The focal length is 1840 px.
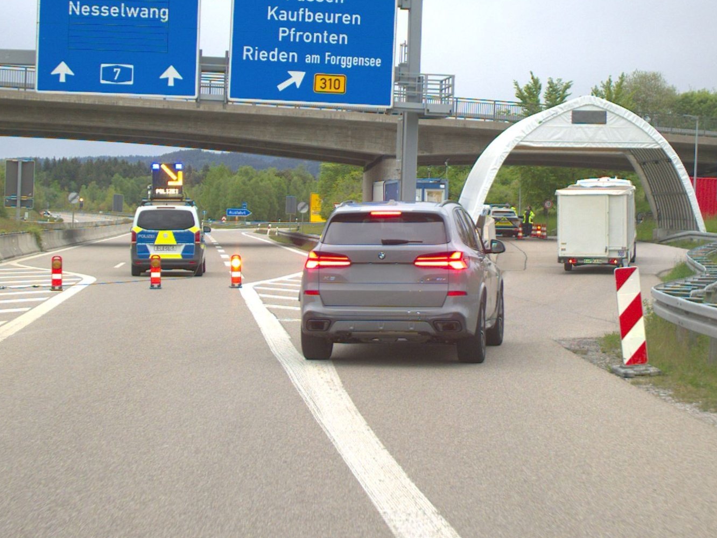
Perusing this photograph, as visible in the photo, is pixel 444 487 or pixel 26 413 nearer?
pixel 444 487

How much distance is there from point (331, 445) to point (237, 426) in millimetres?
1380

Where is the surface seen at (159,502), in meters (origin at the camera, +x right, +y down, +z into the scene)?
(-1.09, 1.27, 10.06)

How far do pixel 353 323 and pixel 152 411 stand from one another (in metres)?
4.35

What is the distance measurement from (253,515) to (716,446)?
450 centimetres

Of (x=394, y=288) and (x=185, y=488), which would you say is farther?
(x=394, y=288)

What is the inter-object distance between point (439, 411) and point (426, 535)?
608 cm

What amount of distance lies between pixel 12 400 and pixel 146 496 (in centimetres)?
552

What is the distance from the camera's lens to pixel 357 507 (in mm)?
9934

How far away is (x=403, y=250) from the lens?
1884cm

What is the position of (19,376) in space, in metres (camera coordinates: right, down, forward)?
(-3.33, 1.05, 18.05)

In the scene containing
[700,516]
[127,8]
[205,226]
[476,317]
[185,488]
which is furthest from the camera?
[127,8]

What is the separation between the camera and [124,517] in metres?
9.46

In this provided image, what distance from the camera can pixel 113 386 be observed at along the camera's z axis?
55.3 feet

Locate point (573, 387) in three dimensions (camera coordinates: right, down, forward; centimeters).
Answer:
(204, 112, 1767)

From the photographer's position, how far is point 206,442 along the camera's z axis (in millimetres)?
12689

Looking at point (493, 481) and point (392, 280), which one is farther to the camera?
point (392, 280)

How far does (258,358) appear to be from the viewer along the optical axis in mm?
20608

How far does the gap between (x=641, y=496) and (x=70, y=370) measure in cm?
943

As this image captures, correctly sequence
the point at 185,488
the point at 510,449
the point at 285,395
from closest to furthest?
1. the point at 185,488
2. the point at 510,449
3. the point at 285,395

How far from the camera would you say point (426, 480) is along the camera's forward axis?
11.0 meters

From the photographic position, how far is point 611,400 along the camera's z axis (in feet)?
53.4

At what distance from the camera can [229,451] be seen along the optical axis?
12.4 metres
